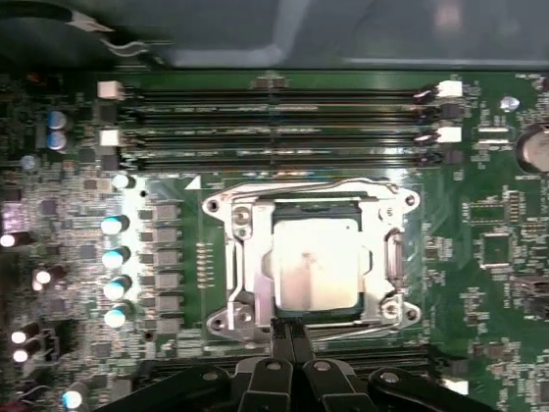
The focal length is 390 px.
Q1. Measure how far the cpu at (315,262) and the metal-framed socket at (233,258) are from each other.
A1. 3.8 cm.

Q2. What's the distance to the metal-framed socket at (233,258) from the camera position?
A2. 18.1 cm.

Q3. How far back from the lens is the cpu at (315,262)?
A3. 18.1 cm.

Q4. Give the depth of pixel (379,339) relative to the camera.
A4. 19.3 cm.

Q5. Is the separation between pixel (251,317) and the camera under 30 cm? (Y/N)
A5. Y.

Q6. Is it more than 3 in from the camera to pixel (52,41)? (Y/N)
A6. Y.

